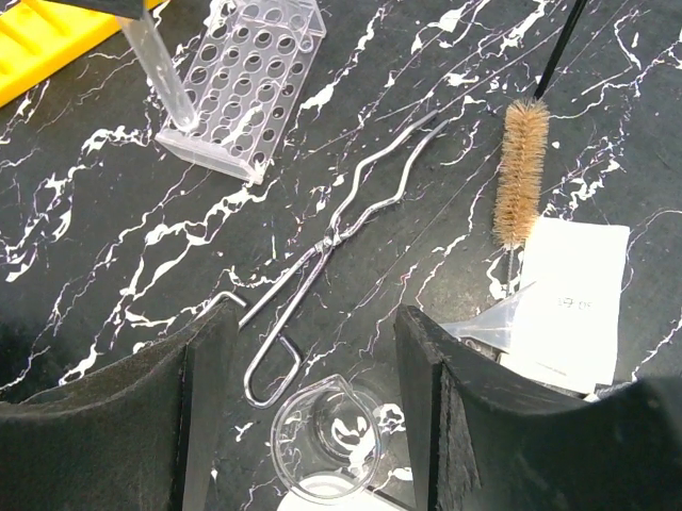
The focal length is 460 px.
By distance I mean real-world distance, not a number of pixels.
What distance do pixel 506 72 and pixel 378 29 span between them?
0.101 metres

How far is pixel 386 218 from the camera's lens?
1.045 feet

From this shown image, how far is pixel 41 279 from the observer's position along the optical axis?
0.369 meters

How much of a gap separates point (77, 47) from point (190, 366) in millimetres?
415

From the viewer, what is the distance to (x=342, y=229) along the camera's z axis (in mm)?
323

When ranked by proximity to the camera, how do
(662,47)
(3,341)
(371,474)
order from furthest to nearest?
(3,341)
(662,47)
(371,474)

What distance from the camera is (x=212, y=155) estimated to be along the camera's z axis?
318mm

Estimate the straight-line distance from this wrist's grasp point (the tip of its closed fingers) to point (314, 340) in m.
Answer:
0.167

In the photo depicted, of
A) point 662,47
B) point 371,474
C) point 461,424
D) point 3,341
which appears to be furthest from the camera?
point 3,341

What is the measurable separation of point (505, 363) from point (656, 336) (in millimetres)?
89

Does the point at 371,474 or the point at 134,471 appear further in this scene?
the point at 371,474

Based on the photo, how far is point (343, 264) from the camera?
318 mm

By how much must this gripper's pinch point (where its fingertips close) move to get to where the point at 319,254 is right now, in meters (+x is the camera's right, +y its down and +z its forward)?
(-0.006, -0.019, 0.173)

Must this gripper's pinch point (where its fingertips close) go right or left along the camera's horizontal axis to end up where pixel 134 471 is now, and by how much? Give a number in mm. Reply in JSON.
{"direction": "left", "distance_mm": 24}

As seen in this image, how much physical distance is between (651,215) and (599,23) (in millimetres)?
138

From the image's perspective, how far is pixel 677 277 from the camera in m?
0.274

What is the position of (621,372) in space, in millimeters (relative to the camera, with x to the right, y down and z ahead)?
(165, 69, 270)

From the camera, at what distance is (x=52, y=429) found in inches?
2.02

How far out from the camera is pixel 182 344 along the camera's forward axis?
0.105 m

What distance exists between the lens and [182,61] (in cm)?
38.2

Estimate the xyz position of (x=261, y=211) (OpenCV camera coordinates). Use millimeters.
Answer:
(-58, -32, 339)

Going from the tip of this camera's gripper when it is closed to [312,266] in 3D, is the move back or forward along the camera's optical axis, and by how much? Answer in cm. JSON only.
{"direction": "forward", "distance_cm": 17.3}

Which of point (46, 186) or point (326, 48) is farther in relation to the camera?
point (46, 186)

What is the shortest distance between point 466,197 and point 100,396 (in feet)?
0.896

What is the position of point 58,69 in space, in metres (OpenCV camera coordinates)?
(-0.252, -0.166, 0.407)

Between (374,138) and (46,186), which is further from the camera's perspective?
(46,186)

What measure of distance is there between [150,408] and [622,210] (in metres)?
0.300
